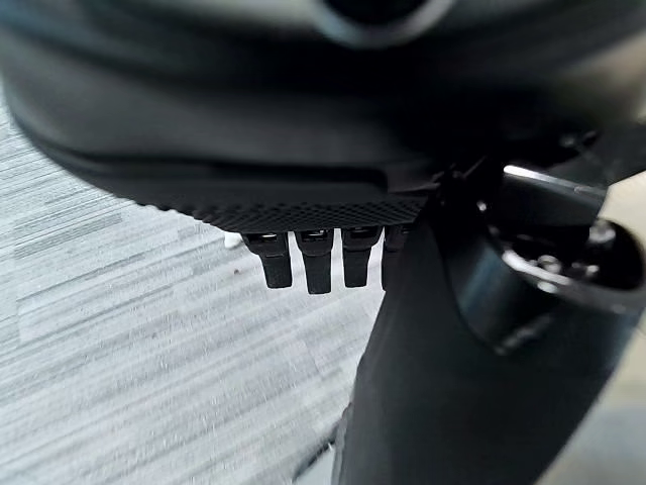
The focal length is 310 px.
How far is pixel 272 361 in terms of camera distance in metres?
0.642

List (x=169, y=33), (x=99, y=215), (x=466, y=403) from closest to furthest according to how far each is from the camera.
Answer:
(x=169, y=33) < (x=466, y=403) < (x=99, y=215)

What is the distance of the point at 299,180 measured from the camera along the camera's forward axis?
0.065 meters

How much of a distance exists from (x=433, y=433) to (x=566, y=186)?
5.7 cm

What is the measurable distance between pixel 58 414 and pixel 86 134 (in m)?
0.784

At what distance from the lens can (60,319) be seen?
643 millimetres

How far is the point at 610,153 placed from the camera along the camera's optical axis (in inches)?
2.30

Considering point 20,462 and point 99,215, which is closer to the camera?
point 20,462

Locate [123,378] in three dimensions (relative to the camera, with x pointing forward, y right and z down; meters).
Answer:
(0.608, -0.425, 0.246)

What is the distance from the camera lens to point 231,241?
0.727 m

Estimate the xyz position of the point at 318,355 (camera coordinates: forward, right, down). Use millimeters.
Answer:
(654, -41, 215)

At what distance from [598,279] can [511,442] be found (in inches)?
1.35

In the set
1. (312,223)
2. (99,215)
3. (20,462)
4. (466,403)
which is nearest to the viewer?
(466,403)

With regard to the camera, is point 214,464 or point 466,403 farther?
point 214,464

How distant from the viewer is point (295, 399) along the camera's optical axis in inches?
24.40

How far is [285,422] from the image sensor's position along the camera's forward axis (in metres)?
0.602

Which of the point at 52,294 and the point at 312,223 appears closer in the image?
the point at 312,223

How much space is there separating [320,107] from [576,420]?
70mm

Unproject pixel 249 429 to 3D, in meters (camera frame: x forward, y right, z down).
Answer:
(0.593, -0.170, 0.339)

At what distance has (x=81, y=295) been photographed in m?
0.666

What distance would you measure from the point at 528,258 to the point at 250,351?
66.3 cm

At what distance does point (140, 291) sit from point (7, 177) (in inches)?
18.93

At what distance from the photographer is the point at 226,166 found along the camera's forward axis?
61mm
